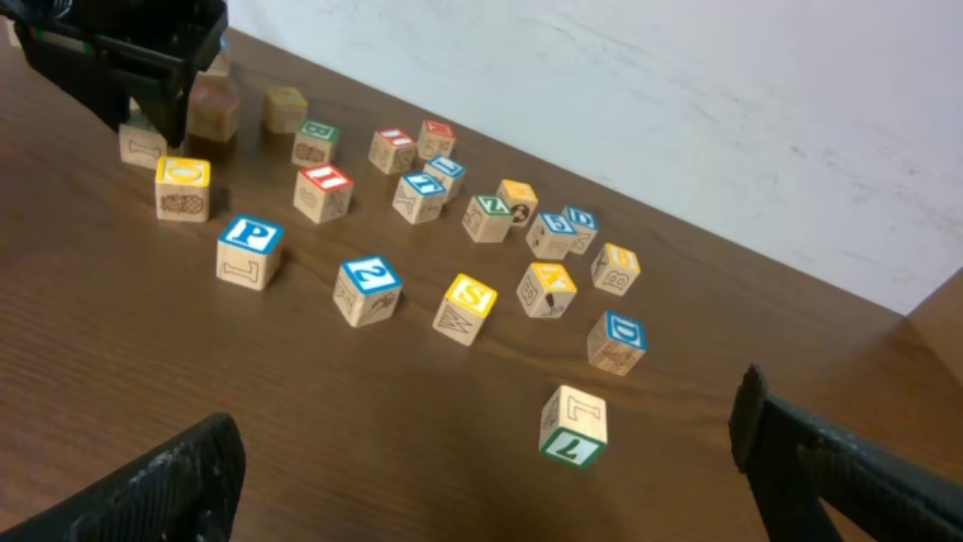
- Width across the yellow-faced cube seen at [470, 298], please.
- 2.8 cm.
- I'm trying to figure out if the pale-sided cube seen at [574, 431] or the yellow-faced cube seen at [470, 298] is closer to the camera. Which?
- The pale-sided cube.
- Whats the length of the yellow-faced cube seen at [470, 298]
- 4.1 cm.
